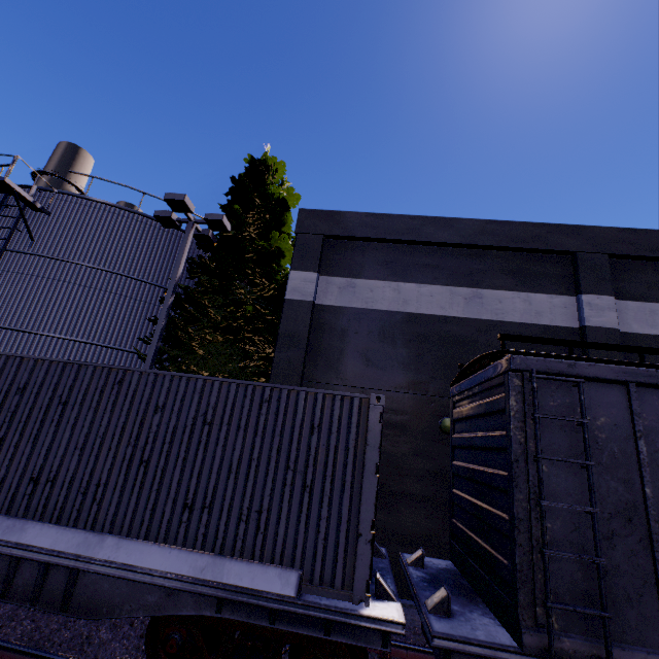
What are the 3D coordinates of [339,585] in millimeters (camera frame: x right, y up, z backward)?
(127, -3322, -4277)

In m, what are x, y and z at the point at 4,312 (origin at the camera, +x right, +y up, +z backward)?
(-12.26, 0.64, -12.44)

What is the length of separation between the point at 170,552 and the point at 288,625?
183 centimetres

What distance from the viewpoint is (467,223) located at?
11.0 meters

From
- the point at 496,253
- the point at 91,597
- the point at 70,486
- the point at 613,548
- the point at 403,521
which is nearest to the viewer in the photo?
the point at 613,548

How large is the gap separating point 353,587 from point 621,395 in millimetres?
4334

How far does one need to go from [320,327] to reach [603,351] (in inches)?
322

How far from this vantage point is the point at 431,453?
29.7 ft

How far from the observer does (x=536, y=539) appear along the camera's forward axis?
12.9ft

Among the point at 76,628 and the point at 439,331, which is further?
the point at 439,331

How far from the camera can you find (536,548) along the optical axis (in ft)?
12.8

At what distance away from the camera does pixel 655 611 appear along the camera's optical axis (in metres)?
3.67

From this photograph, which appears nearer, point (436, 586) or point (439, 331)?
point (436, 586)

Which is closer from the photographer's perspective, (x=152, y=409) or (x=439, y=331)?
(x=152, y=409)

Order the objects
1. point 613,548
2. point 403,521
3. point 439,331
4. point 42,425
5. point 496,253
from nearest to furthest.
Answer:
point 613,548 < point 42,425 < point 403,521 < point 439,331 < point 496,253

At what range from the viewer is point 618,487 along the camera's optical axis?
4.07m

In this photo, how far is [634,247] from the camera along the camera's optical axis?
10258 mm

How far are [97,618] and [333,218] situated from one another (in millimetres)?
10882

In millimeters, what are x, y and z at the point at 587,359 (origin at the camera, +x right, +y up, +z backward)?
(3541, -417, -4523)

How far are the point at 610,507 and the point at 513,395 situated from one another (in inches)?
64.0

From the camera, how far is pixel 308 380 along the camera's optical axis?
9.94m

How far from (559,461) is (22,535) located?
7.40 meters

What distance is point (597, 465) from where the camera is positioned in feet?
13.7
